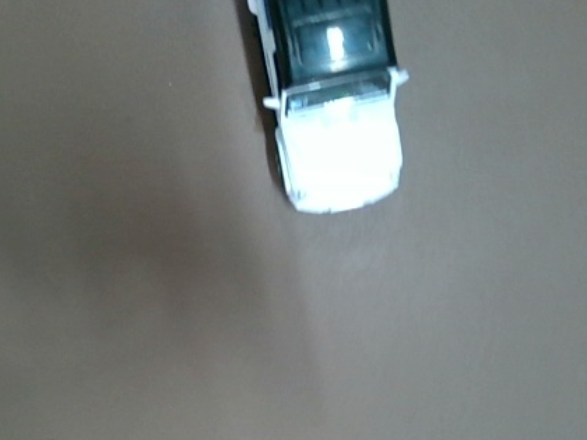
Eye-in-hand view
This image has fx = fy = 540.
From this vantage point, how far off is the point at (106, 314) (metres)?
~0.254 m

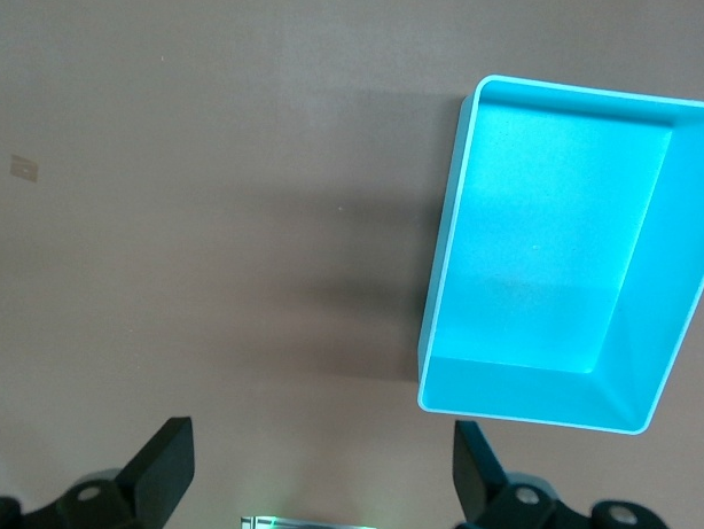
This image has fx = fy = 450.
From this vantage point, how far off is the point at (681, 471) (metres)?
~0.582 m

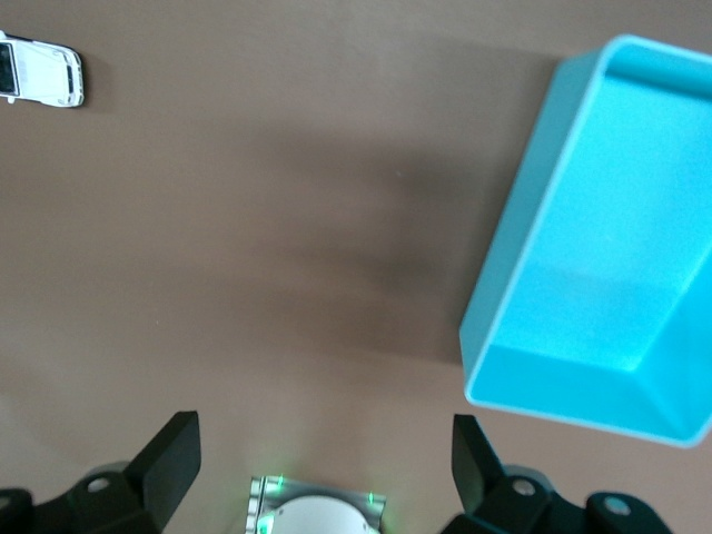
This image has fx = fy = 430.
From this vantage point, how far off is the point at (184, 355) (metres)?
~0.529 m

